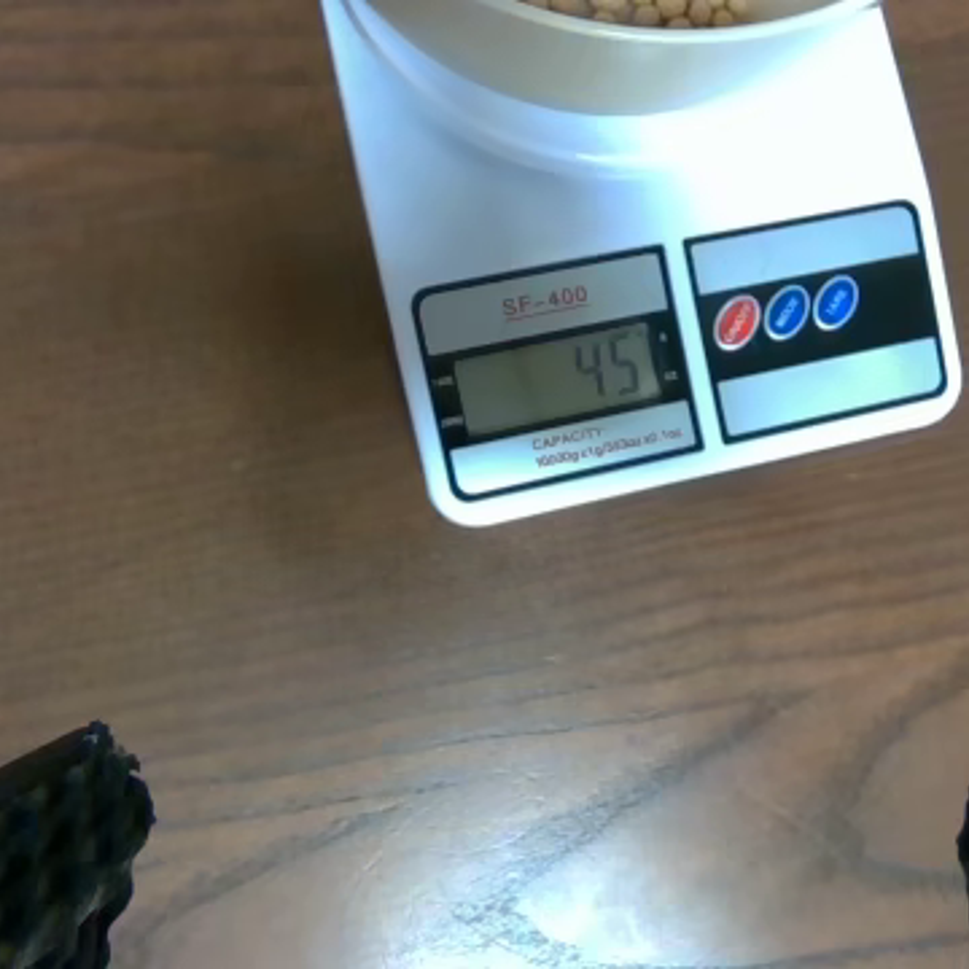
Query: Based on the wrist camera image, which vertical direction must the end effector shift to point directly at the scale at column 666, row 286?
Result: up
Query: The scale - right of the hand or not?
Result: yes
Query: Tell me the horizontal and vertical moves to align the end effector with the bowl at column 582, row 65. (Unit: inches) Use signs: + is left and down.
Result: [-0.2, -2.8]
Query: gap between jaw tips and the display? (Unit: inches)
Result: 5.7
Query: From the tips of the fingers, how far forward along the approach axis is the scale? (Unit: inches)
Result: 6.2
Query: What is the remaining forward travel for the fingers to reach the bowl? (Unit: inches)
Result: 4.4
